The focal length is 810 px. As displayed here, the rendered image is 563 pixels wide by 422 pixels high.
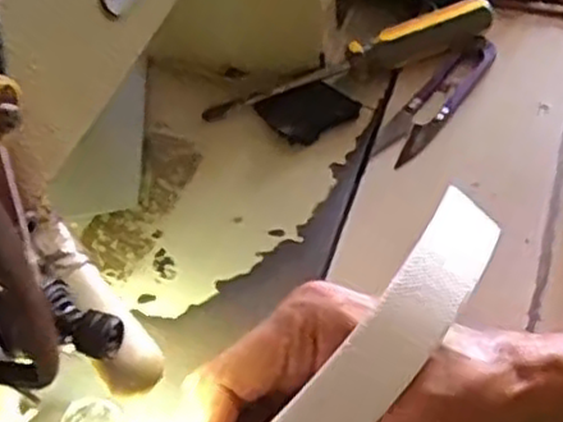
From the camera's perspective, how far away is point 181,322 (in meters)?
0.366

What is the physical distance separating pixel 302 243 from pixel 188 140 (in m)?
0.092

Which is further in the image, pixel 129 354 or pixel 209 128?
pixel 209 128

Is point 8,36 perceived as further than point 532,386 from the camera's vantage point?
No

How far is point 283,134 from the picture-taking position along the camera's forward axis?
42.9cm

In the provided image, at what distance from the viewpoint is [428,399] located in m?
0.265

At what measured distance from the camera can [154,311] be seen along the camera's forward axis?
1.214 feet

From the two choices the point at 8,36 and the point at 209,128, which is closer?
the point at 8,36

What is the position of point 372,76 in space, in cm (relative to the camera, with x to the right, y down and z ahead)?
(5.1, -7.5, 45.1)

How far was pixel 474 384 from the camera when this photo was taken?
0.272 metres

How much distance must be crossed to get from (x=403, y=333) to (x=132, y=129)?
0.236 metres

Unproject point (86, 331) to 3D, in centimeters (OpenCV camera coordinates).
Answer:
(-5.3, 3.3, 22.3)

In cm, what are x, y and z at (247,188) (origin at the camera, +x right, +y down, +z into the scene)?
(-1.7, -1.1, 41.3)

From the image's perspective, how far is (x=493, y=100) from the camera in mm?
444

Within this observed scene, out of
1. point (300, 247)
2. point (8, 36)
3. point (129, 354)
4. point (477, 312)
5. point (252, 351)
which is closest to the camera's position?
point (8, 36)

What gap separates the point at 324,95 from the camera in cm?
43.9

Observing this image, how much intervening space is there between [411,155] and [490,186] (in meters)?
0.043

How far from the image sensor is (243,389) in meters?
0.268

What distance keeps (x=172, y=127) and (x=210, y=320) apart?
0.126m

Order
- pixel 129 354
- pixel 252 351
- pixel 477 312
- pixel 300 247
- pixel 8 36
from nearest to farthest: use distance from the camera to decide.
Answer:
pixel 8 36 → pixel 129 354 → pixel 252 351 → pixel 477 312 → pixel 300 247

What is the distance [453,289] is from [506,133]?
18.1cm

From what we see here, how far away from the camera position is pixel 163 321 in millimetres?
367

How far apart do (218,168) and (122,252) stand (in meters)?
0.068
